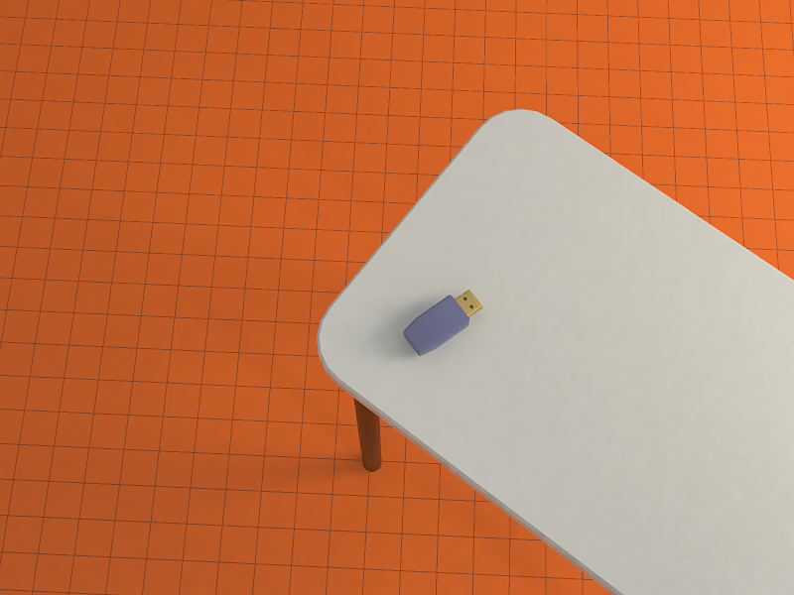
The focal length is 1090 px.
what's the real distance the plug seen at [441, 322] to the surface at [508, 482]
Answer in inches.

2.3

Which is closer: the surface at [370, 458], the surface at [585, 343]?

surface at [585, 343]

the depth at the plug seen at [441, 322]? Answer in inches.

14.7

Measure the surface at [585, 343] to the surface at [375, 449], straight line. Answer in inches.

6.7

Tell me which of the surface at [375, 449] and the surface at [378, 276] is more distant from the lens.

surface at [375, 449]

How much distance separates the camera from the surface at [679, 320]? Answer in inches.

15.1

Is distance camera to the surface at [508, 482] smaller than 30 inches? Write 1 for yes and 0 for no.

1

